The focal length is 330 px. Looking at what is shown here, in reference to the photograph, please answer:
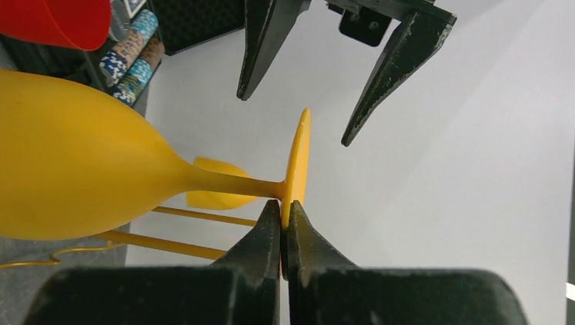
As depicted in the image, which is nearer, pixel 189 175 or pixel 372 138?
pixel 189 175

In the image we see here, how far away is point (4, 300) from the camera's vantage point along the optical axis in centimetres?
40.9

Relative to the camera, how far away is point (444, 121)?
739 millimetres

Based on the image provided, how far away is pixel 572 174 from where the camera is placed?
0.727 metres

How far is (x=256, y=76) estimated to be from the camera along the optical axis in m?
0.202

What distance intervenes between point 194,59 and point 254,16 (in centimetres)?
62.5

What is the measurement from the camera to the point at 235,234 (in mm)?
730

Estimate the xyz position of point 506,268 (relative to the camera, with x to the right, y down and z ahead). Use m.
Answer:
(0.478, 0.231, 0.714)

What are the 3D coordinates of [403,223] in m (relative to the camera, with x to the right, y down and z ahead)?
(0.255, 0.133, 0.725)

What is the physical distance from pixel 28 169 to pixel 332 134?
65.5 cm

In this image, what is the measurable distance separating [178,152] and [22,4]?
1.735ft

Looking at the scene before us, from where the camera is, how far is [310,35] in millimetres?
759

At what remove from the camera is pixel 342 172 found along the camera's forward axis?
736mm

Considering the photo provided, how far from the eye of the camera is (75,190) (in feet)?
0.419

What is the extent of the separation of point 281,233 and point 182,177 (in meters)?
0.062

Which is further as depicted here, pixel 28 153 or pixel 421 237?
pixel 421 237

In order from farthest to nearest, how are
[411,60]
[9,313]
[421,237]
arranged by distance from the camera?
[421,237]
[9,313]
[411,60]

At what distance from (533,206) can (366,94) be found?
74.3cm

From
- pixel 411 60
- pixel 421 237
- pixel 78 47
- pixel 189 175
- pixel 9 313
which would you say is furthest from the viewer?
pixel 421 237

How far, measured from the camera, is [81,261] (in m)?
0.550

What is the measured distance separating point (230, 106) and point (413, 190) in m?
0.448

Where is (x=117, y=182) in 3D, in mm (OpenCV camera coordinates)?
(-69, 8, 134)

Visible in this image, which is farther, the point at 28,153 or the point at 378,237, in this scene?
the point at 378,237
